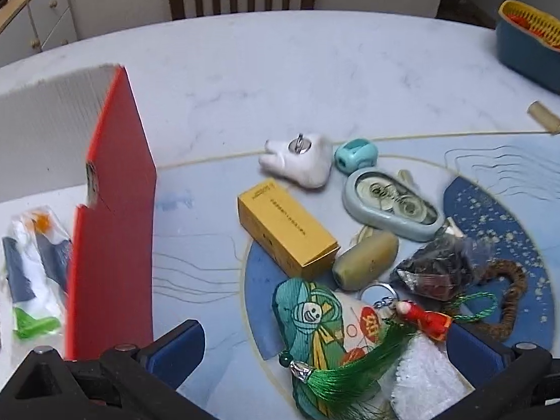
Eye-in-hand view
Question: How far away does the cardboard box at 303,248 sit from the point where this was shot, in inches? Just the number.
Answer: 9.2

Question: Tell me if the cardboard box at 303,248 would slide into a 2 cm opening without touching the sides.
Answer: No

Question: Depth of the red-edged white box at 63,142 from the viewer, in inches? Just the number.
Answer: 9.4

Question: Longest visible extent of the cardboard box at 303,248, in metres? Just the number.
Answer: 0.075

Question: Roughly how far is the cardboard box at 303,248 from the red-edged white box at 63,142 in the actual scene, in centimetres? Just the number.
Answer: 21.0

